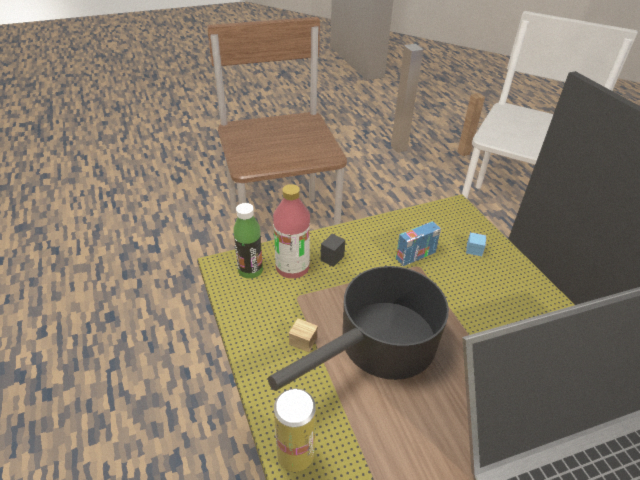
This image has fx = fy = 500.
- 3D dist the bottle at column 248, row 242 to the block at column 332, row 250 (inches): 7
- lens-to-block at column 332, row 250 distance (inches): 39
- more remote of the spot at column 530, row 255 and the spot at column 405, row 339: spot at column 530, row 255
